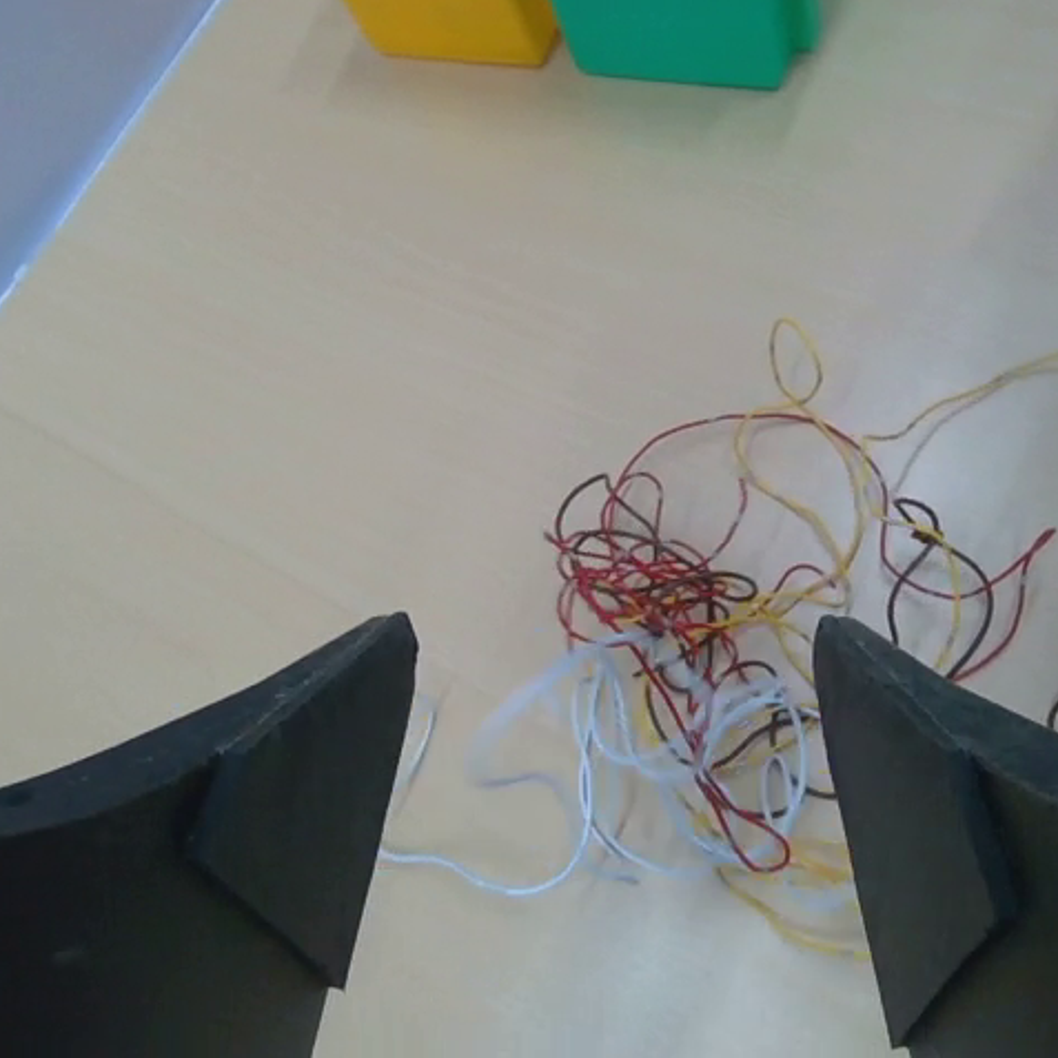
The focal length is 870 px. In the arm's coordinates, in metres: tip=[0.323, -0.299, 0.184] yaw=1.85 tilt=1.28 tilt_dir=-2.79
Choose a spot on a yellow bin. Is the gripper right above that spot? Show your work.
Yellow bin: pixel (486, 27)
Going straight down, the gripper lands at: (755, 755)
Error right in the image ≈ -0.100 m
Error up in the image ≈ 0.330 m
Image right, in the arm's axes = (cos(yaw), sin(yaw)) = (cos(1.85), sin(1.85)) = (-0.276, 0.961)
Image up, in the arm's axes = (-sin(yaw), cos(yaw)) = (-0.961, -0.276)
Move = error right × image right + error up × image up = -0.100 × (-0.276, 0.961) + 0.330 × (-0.961, -0.276) = (-0.290, -0.187) m
Target = tip + move = (0.323, -0.299) + (-0.290, -0.187) = (0.033, -0.486) m
Distance to move = √((-0.290)² + (-0.187)²) = 0.345 m
Lined up (within 0.02 m)? 0.345 ≥ 0.02, so no
